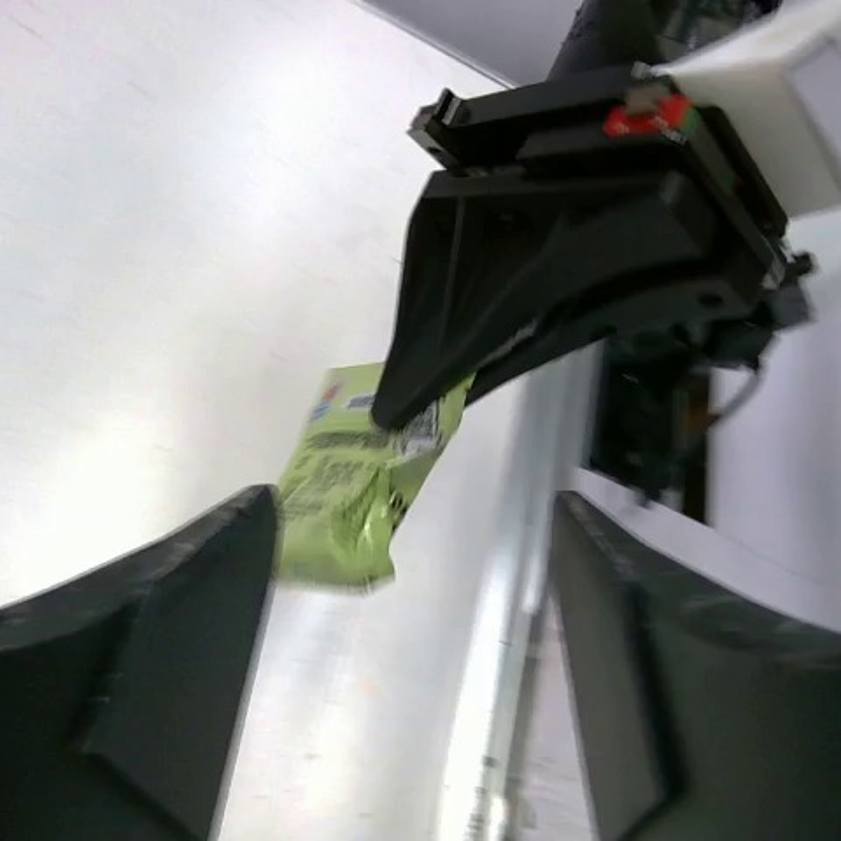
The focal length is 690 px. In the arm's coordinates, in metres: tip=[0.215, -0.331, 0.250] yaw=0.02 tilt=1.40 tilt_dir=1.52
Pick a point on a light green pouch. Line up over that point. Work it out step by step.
Light green pouch: at (353, 480)
Going straight down, the gripper lands at: (338, 590)
Error right in the image: about 0.002 m
Error up in the image: about 0.036 m
Image right, in the arm's axes = (cos(yaw), sin(yaw)) = (cos(0.02), sin(0.02)) = (1.000, 0.020)
Image up, in the arm's axes = (-sin(yaw), cos(yaw)) = (-0.020, 1.000)
Move = error right * image right + error up * image up = 0.002 * (1.000, 0.020) + 0.036 * (-0.020, 1.000) = (0.001, 0.036) m
Goal = tip + move = (0.215, -0.331) + (0.001, 0.036) = (0.216, -0.295) m
Distance to move = sqrt(0.001^2 + 0.036^2) = 0.036 m
Lined up to begin with (within 0.02 m)? 0.036 >= 0.02, so no
